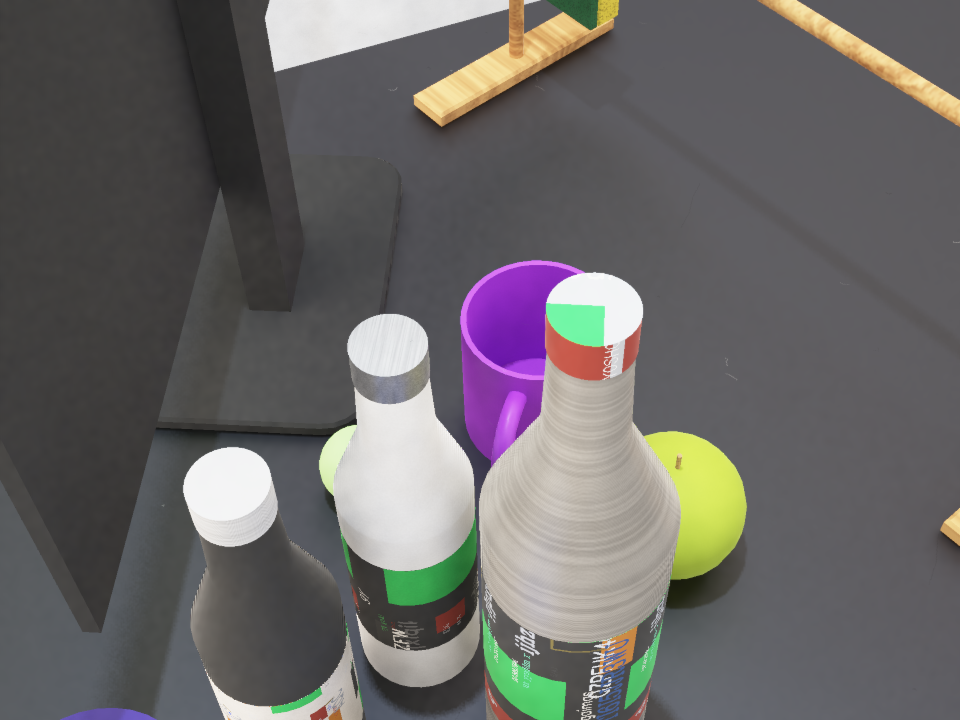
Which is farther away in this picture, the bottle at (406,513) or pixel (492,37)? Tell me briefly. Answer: The more distant is pixel (492,37).
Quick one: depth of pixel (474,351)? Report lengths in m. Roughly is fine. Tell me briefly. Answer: It's about 0.68m away.
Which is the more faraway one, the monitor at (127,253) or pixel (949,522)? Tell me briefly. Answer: My answer is pixel (949,522).
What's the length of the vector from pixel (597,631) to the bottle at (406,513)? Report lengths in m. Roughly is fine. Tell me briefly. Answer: It's about 0.09m.
